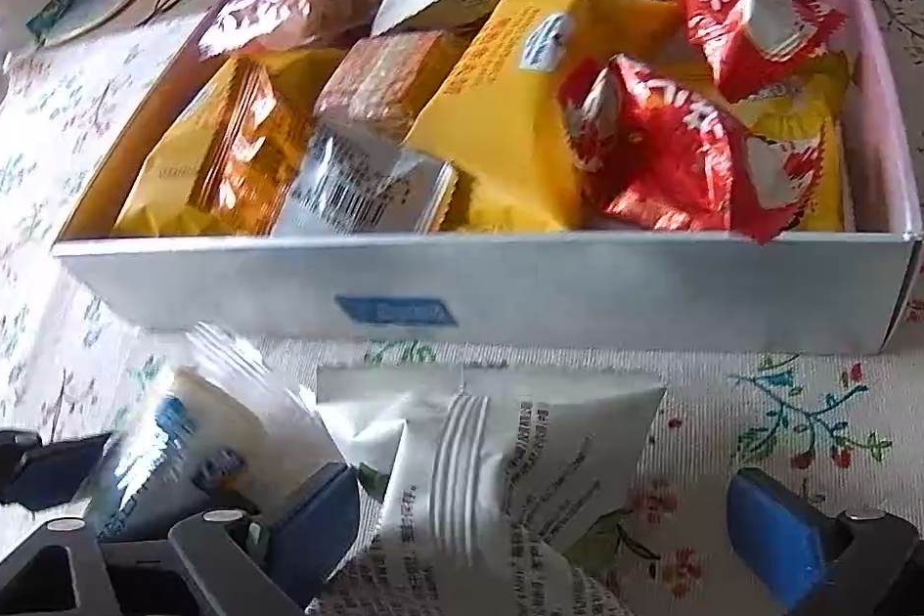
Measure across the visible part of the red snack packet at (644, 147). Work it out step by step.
Actual span ≈ 5.9 cm
Endpoints: (562, 112), (798, 214)
Apparent span = √((798 - 562)² + (214 - 112)²) = 257 px
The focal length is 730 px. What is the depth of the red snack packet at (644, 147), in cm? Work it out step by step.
Depth = focal length × actual span / apparent span = 730 × 5.9 / 257 = 16.8 cm
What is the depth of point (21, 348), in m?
0.25
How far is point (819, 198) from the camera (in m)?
0.17
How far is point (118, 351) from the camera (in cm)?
23.3
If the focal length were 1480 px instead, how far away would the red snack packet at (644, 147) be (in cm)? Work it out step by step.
Depth = focal length × actual span / apparent span = 1480 × 5.9 / 257 = 34.0 cm
